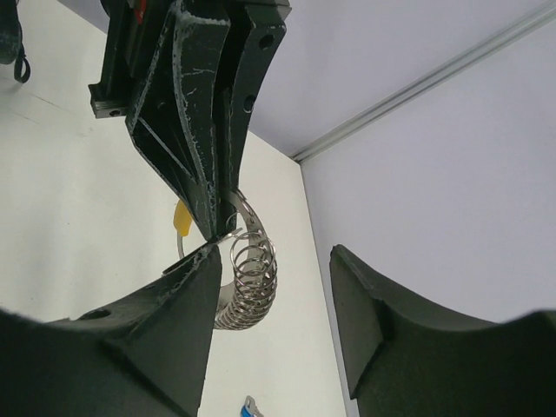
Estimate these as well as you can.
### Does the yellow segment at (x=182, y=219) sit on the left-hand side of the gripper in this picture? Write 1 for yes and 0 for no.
1

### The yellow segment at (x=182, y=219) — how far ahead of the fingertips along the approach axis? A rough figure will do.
0.07 metres

